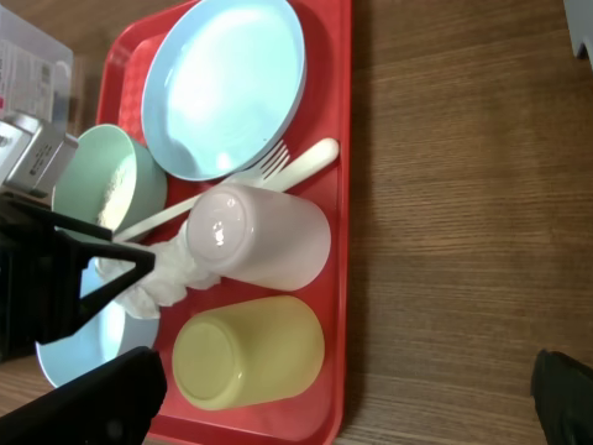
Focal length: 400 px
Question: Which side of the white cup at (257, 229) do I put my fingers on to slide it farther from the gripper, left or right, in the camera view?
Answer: Right.

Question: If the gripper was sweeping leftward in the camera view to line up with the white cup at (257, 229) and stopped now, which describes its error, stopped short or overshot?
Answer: Stopped short.

